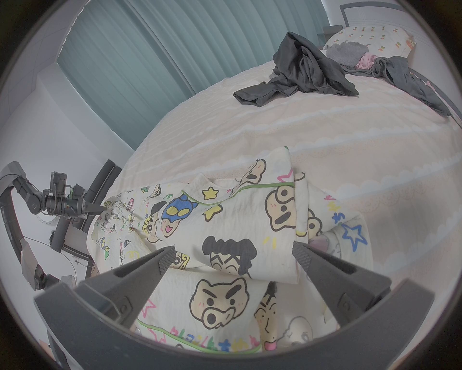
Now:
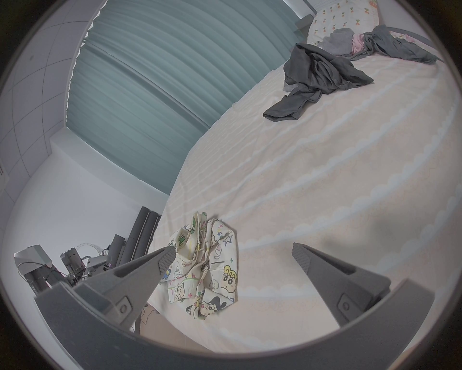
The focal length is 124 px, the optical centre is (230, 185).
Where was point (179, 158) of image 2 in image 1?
[157, 118]
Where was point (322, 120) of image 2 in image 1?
[279, 113]
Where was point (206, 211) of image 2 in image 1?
[149, 174]
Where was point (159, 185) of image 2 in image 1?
[130, 141]
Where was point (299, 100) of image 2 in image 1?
[270, 88]
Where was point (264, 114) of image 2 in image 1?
[234, 94]
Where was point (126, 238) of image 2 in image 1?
[86, 190]
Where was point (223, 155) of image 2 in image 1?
[187, 124]
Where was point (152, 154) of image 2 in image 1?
[131, 107]
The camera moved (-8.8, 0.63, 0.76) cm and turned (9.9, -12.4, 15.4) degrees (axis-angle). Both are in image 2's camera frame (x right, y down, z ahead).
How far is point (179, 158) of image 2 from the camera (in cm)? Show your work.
In image 1: (157, 118)
Lens distortion: too large to triangulate
Estimated depth ≈ 184.9 cm
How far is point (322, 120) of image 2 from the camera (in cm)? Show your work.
In image 1: (279, 113)
Lens distortion: too large to triangulate
Estimated depth ≈ 20.8 cm
